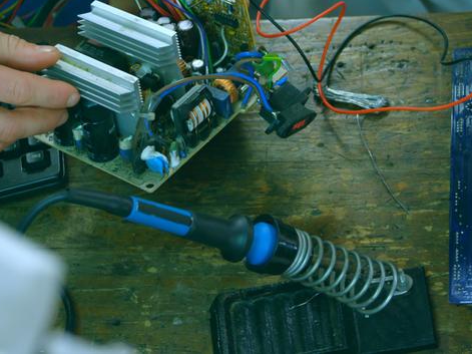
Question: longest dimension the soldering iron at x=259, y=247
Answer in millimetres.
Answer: 247 millimetres.

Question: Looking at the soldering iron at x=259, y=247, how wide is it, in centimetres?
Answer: Best guess: 3.6 centimetres.

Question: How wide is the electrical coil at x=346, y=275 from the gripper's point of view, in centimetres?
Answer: Approximately 3.5 centimetres.

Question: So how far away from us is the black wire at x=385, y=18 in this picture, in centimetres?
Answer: It's 111.6 centimetres away.

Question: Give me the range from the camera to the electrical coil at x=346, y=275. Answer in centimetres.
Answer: Roughly 94.7 centimetres from the viewpoint.

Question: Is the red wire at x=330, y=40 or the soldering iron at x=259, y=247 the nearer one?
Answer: I'd say the soldering iron.

